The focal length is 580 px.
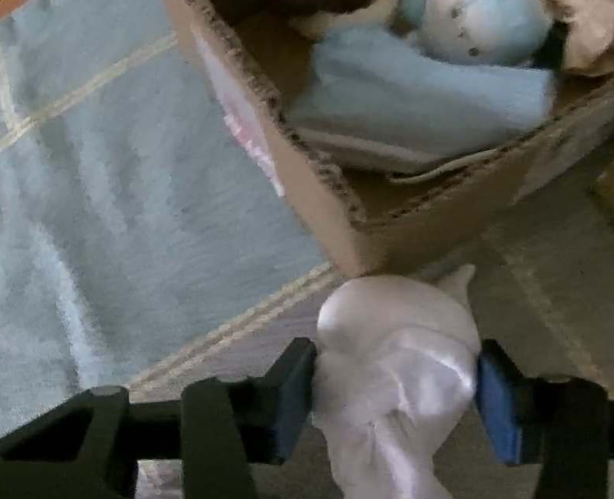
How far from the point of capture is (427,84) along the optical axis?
172mm

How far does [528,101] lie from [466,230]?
45mm

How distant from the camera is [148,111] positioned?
231 millimetres

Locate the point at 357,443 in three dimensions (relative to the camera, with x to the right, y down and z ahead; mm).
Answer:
(10, 44, 127)

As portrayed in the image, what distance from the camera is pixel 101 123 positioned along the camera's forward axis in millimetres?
232

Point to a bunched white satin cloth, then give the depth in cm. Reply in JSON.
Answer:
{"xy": [394, 369], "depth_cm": 12.8}

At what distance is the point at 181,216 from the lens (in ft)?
0.704

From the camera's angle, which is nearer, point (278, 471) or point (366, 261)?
point (366, 261)

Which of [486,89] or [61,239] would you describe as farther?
[61,239]

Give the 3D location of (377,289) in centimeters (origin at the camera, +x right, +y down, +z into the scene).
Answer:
(1.7, 1.0, 14.0)

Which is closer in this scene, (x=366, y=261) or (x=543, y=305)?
(x=366, y=261)

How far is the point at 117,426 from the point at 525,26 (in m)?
0.178

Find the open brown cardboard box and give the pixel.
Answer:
[264, 127]

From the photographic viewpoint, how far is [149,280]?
20.8 centimetres

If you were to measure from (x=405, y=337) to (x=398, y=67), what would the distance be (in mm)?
90

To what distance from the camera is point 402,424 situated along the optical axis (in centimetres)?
12.6

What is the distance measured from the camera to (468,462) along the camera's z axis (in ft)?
0.579

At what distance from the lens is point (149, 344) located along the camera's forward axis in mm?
200

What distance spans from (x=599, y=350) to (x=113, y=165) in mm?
197
